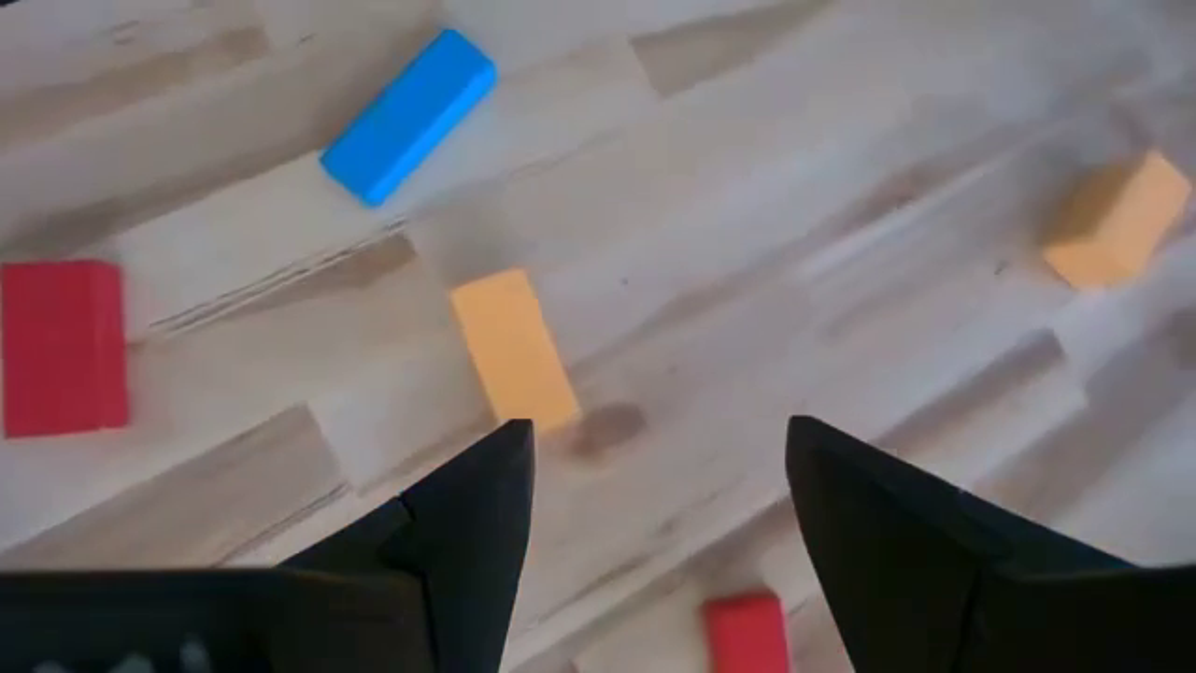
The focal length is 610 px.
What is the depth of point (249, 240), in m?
0.235
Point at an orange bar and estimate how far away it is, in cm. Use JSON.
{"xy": [514, 350], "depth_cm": 22.5}
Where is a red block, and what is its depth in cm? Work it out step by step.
Pixel: (64, 346)
Edge pixels: (60, 263), (67, 434)
Size in pixels = √((67 - 60)² + (434 - 263)²) = 171 px
Real size ≈ 6.0 cm
Depth = focal length × real size / size in pixels = 610 × 6.0 / 171 = 21.4 cm
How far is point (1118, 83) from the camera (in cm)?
33.0
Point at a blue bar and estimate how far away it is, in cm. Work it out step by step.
Pixel: (410, 114)
Edge pixels: (344, 186), (478, 48)
Size in pixels = √((478 - 344)² + (186 - 48)²) = 192 px
Real size ≈ 7.7 cm
Depth = focal length × real size / size in pixels = 610 × 7.7 / 192 = 24.5 cm
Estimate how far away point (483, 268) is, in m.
0.253
